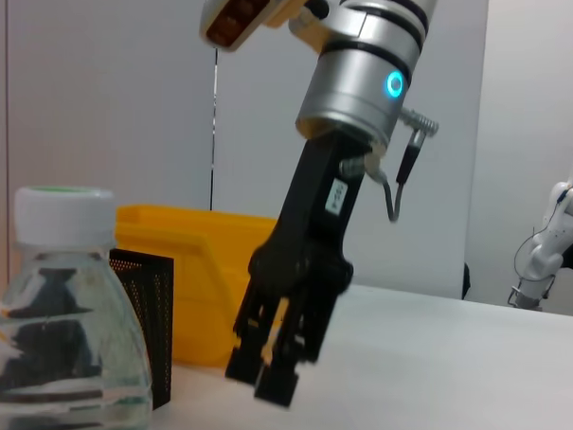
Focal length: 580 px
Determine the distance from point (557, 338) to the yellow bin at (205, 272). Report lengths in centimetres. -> 40.8 centimeters.
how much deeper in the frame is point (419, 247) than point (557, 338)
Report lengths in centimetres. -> 20.2 centimeters.
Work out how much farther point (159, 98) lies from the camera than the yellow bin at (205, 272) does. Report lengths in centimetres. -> 31.1 centimeters.
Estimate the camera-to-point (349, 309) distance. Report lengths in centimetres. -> 72.2 centimeters.
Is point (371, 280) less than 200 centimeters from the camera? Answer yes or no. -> Yes.
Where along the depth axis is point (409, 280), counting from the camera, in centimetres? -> 85.4 centimeters.
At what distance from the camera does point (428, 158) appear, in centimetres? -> 83.1 centimeters.
